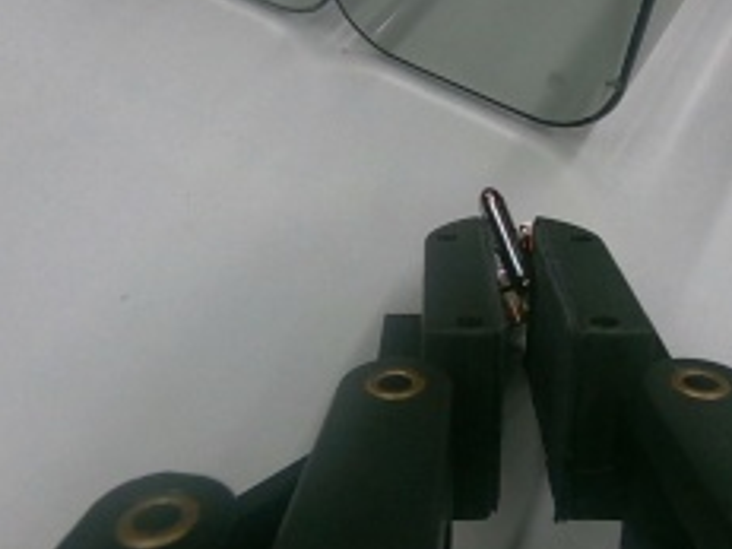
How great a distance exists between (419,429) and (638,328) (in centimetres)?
2.9

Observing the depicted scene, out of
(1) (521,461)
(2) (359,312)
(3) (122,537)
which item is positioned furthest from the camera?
(2) (359,312)

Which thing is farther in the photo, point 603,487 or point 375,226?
point 375,226

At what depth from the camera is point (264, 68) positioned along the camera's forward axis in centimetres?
14.6

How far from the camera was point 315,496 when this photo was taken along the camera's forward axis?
0.059 meters

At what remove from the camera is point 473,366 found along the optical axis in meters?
0.077

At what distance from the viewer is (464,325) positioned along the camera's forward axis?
79mm

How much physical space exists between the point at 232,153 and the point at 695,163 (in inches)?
3.44

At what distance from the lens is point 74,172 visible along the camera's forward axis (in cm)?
13.6

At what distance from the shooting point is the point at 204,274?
122mm

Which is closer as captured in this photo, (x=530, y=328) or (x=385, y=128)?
(x=530, y=328)

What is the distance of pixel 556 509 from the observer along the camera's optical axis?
0.086 metres

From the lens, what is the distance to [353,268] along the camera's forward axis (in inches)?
4.71

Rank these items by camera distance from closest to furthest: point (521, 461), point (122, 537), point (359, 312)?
1. point (122, 537)
2. point (521, 461)
3. point (359, 312)

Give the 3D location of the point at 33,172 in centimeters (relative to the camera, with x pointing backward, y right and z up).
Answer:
(-13.7, -6.1, 1.9)

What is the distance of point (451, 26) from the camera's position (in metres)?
0.143

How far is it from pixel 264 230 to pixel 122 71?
0.052 meters

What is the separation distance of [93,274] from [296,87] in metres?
0.053

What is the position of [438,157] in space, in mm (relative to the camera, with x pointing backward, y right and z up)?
(-130, 14, 22)

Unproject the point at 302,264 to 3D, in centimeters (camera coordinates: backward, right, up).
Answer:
(-12.1, -1.0, 0.2)

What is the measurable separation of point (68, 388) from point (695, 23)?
0.459 feet
